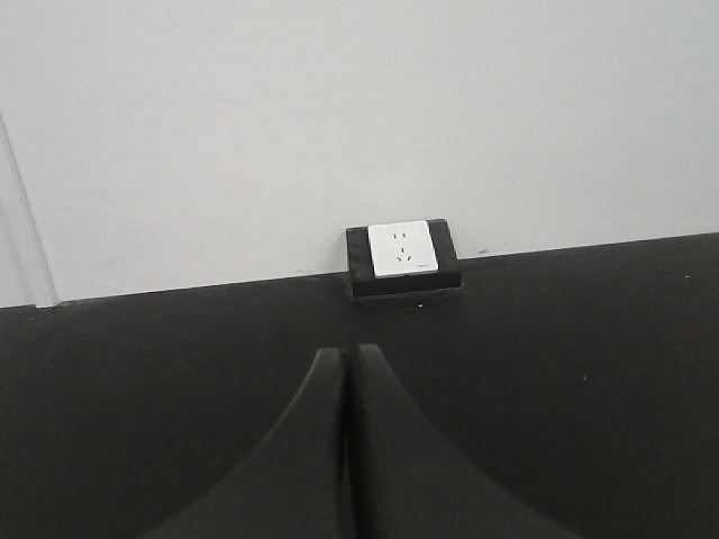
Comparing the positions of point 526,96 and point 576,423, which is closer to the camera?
point 576,423

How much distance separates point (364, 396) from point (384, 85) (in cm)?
67.6

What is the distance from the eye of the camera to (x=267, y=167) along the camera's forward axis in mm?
758

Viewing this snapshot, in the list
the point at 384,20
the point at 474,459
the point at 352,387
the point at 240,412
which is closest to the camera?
the point at 352,387

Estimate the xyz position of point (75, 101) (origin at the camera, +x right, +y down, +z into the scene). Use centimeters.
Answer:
(-34.2, -18.3, 70.7)

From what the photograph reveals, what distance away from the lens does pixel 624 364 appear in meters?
0.556

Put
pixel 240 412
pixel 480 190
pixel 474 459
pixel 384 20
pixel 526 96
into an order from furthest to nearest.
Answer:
pixel 480 190 > pixel 526 96 > pixel 384 20 > pixel 240 412 > pixel 474 459

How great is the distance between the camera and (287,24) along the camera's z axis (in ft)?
2.260

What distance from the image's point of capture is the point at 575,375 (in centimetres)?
54.5

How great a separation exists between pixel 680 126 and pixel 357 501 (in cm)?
84.1

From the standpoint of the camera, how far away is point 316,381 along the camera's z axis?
0.099 metres

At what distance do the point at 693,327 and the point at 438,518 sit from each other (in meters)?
0.661

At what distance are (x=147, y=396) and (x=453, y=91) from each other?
525 mm

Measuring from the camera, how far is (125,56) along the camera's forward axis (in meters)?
0.691

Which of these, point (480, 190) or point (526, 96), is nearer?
point (526, 96)

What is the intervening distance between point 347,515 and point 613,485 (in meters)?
0.200

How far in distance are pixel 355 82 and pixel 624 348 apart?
0.447 metres

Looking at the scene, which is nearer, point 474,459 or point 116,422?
point 474,459

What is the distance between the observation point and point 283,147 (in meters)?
0.749

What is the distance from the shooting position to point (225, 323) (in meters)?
0.703

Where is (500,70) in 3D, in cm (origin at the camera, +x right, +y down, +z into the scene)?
(20.2, -23.0, 72.7)

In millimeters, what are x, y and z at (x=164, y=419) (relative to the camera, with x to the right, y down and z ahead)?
(-174, 168, 536)

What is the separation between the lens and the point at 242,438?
50.2cm
